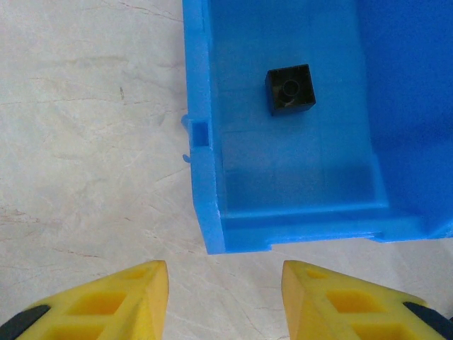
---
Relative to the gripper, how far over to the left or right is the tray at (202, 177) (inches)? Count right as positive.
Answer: -0.4
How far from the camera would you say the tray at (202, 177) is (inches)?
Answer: 5.0
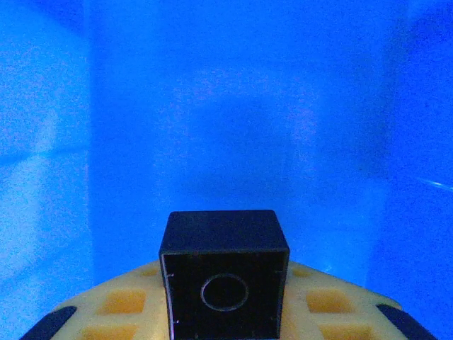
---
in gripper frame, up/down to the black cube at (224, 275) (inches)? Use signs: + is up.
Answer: 0.7
